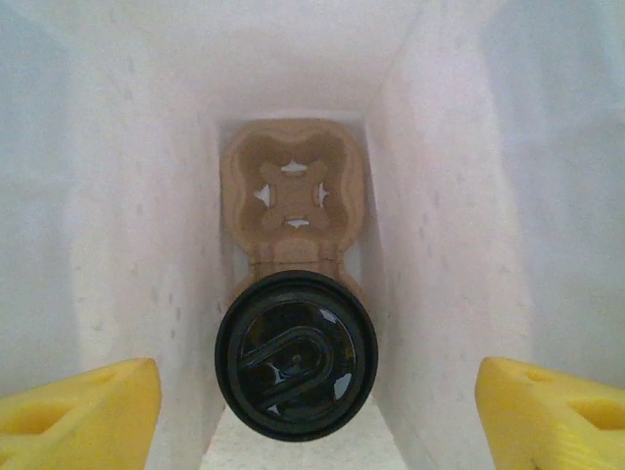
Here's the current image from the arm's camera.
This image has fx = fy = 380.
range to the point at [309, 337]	20.2 cm
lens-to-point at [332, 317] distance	20.5 cm
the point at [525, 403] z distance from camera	7.3 cm
